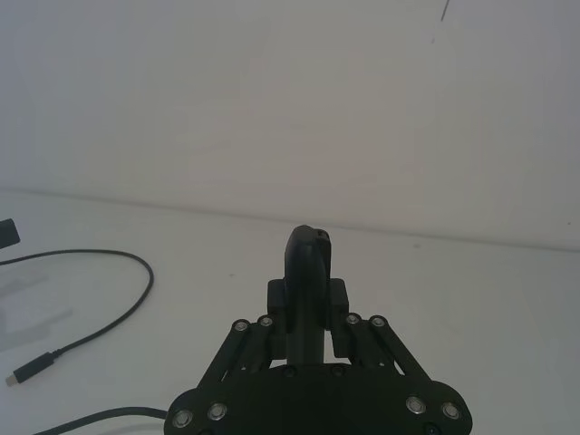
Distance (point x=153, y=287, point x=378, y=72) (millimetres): 412
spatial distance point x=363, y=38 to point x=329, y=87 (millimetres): 79
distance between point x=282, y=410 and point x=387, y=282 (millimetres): 359
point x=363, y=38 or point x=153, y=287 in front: point x=153, y=287
